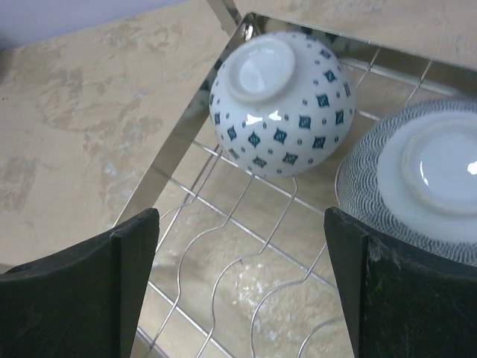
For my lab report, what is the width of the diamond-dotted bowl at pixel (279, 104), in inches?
4.0 in
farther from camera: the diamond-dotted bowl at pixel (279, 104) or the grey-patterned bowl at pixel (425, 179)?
The diamond-dotted bowl
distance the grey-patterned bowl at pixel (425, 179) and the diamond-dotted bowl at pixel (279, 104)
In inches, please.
3.7 in
